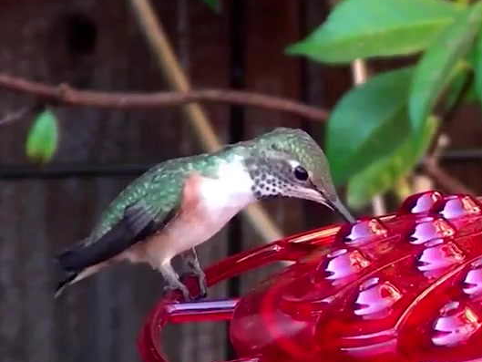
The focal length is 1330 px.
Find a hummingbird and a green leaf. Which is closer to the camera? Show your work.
Hummingbird: pixel (199, 206), depth ≈ 31.2 cm
Green leaf: pixel (377, 25), depth ≈ 40.4 cm
Comparison: 31.2 < 40.4
Answer: hummingbird
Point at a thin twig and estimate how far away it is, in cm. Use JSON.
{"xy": [185, 87], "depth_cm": 42.5}
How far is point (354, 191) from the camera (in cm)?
41.7
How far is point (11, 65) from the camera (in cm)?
42.4
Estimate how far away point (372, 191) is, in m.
0.42
